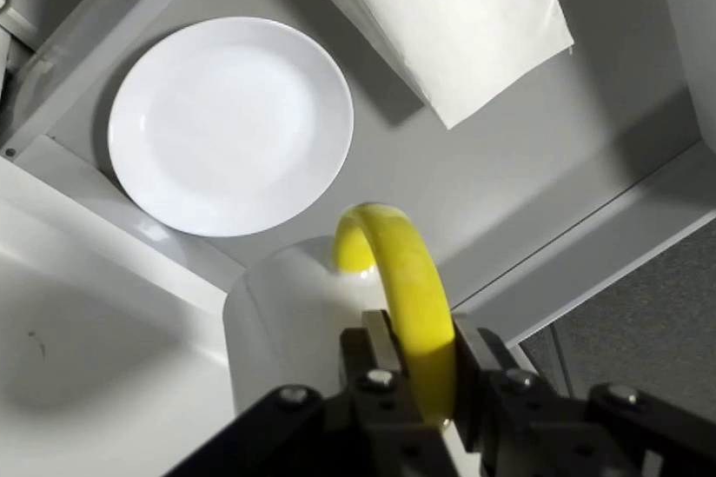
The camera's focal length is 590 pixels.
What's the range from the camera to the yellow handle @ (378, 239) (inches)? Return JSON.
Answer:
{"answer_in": 6.5}
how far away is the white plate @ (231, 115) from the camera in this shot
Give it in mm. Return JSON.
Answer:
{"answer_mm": 459}
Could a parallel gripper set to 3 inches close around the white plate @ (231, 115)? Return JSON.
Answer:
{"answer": false}
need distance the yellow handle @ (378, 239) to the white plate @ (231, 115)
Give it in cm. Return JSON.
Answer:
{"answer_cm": 32.3}
